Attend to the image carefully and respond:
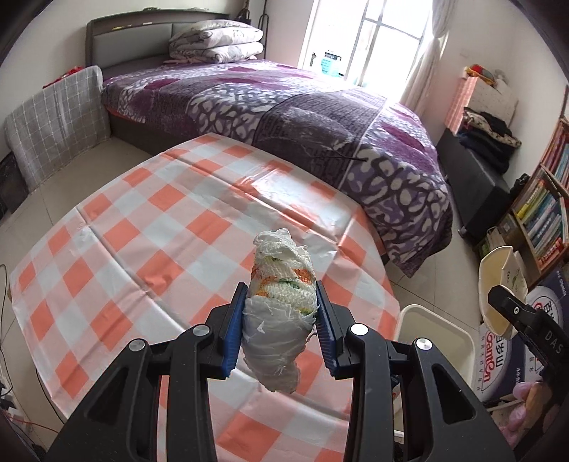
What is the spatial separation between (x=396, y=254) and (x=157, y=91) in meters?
0.994

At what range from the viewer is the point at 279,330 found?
8.3cm

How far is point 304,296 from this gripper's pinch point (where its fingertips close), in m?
0.039

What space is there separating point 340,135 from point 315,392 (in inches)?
20.44

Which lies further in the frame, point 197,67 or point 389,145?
point 197,67

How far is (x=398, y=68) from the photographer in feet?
5.107

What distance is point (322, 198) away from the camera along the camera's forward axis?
44.0 cm

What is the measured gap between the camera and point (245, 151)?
0.510 metres

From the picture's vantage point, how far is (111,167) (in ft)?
2.625

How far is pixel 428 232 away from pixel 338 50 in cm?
256.6

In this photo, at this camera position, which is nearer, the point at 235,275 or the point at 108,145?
the point at 235,275

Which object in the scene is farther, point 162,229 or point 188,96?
point 188,96

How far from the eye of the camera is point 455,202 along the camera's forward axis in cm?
117.6

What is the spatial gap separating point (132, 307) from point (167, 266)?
81mm

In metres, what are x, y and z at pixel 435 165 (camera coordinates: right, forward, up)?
(0.492, 0.540, 0.220)

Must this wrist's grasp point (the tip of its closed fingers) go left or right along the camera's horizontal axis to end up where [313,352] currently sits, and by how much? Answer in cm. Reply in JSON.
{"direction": "right", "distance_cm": 4.1}

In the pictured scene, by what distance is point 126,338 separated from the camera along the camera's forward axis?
0.205m

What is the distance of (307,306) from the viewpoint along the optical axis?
0.092m

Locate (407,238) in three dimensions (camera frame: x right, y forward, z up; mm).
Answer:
(300, 456, -8)

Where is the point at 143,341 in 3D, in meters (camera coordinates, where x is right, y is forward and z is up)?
(-0.050, 0.061, -0.039)

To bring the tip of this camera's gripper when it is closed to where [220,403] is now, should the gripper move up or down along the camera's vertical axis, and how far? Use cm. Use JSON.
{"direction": "down", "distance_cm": 15.4}

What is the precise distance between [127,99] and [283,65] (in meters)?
1.356

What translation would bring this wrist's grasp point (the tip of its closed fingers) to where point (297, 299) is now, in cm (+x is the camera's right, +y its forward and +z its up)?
(0.8, -4.0, 0.7)

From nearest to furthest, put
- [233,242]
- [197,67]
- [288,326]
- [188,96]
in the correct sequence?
[288,326] < [233,242] < [188,96] < [197,67]

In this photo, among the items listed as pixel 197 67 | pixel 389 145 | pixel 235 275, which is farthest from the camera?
pixel 197 67

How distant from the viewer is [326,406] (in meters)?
0.198

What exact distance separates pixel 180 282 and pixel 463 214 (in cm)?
138.1
